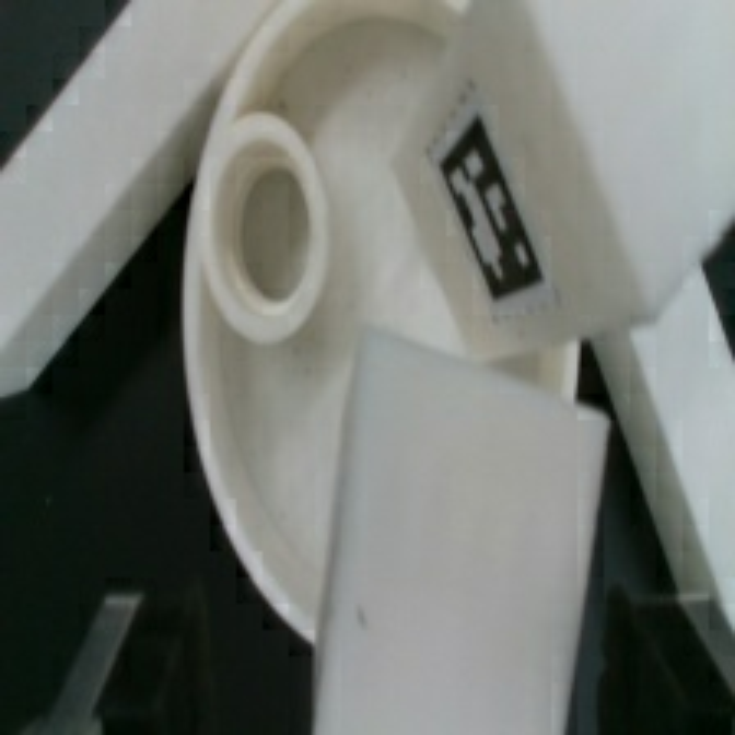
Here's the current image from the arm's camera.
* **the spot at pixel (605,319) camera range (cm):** 8.0
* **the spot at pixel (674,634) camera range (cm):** 7.4
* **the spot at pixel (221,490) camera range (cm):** 13.3
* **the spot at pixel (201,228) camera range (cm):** 12.9
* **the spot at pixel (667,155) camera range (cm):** 7.0
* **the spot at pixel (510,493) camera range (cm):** 7.1
